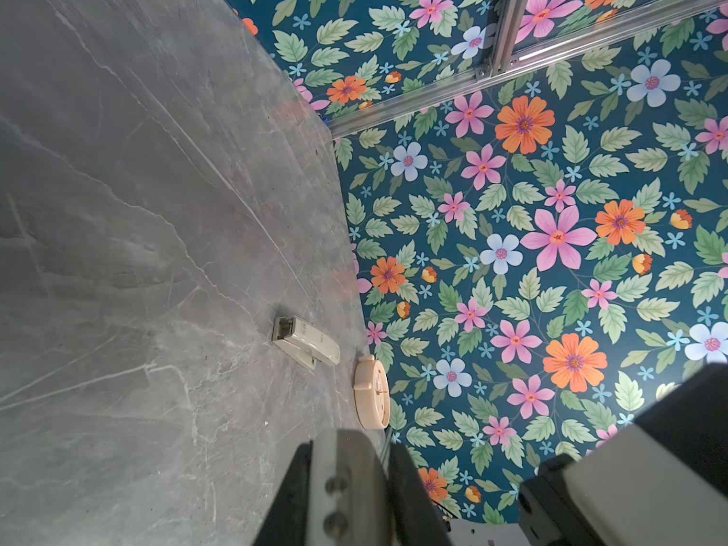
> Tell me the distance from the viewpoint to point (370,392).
That's 0.594 metres.
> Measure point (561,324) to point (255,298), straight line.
Estimated: 0.668 metres.
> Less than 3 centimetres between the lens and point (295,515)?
No.
